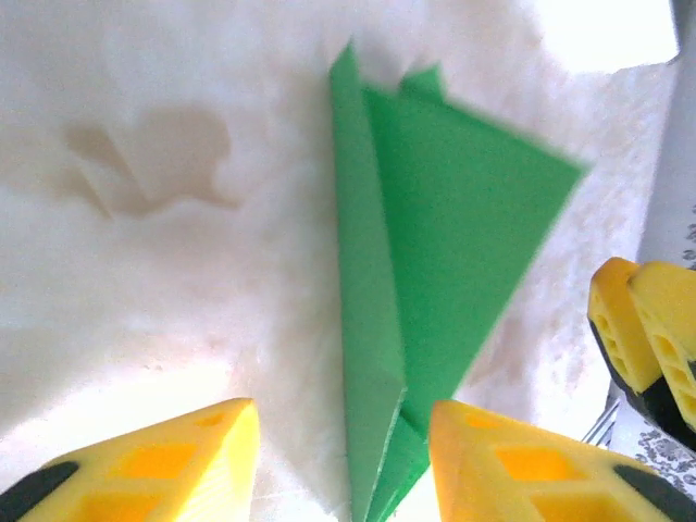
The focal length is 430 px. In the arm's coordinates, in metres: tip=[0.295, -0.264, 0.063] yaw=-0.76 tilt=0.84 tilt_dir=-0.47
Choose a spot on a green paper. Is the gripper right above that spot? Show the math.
Green paper: at (450, 201)
Where the gripper would land: (219, 349)
Error right in the picture ≈ 0.055 m
Error up in the picture ≈ 0.044 m
Picture right, in the arm's axes = (cos(yaw), sin(yaw)) = (cos(-0.76), sin(-0.76)) = (0.725, -0.689)
Picture up, in the arm's axes = (-sin(yaw), cos(yaw)) = (0.689, 0.725)
Move = error right * picture right + error up * picture up = 0.055 * (0.725, -0.689) + 0.044 * (0.689, 0.725) = (0.070, -0.006) m
Goal = tip + move = (0.295, -0.264) + (0.070, -0.006) = (0.365, -0.270) m
Distance to move = sqrt(0.070^2 + (-0.006)^2) = 0.070 m
Lined up (within 0.02 m)? 0.070 >= 0.02, so no
